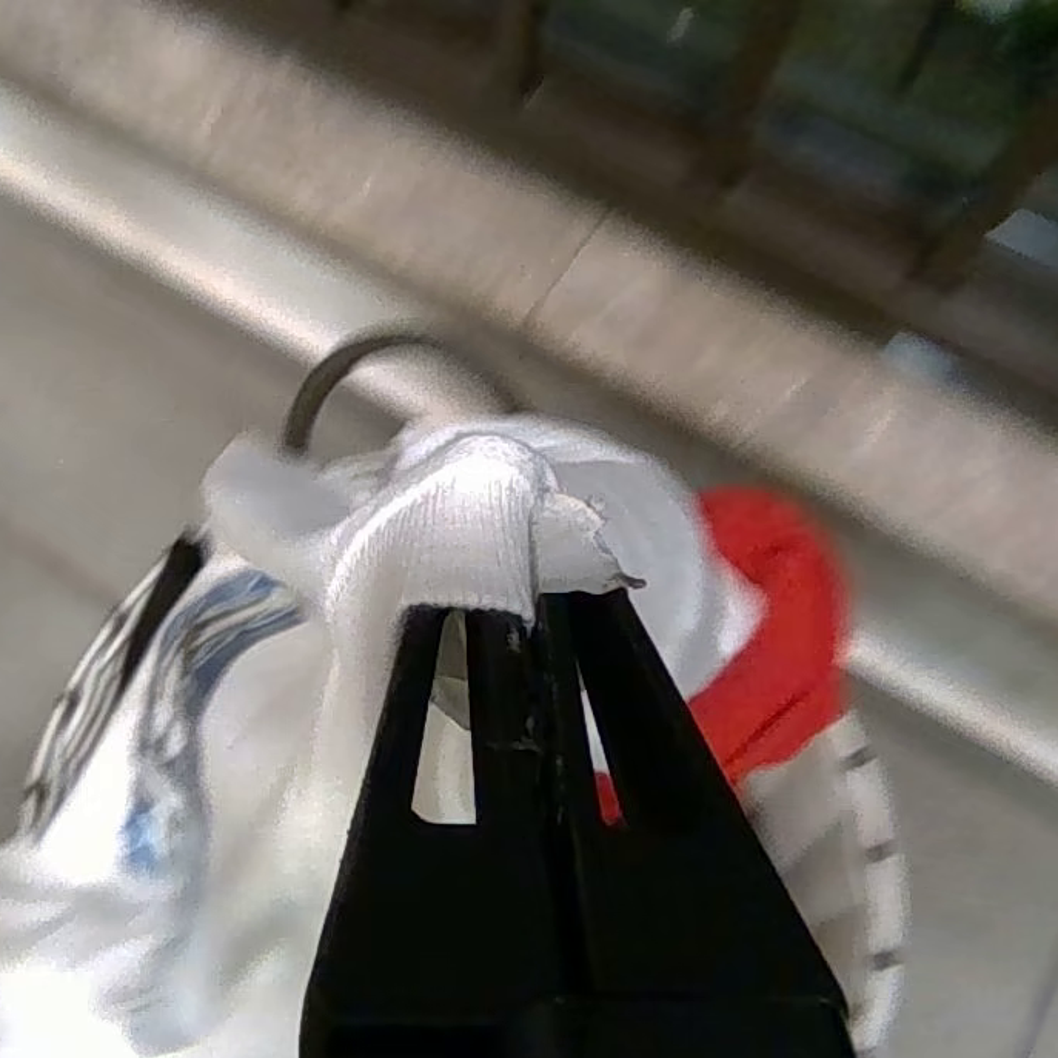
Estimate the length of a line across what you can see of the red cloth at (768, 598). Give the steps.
Physical span ~ 11.2 cm
Edge pixels: (766, 766), (770, 495)
Apparent span = sqrt((770 - 766)**2 + (766 - 495)**2) = 271 px
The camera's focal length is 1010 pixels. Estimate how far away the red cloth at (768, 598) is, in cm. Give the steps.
Distance = focal length * physical span / apparent span = 1010 * 11.2 / 271 = 41.7 cm
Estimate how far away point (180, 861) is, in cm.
37.2
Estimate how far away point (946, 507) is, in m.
0.525
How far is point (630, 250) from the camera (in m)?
0.589
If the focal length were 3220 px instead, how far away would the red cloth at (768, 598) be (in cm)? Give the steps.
Distance = focal length * physical span / apparent span = 3220 * 11.2 / 271 = 133.1 cm
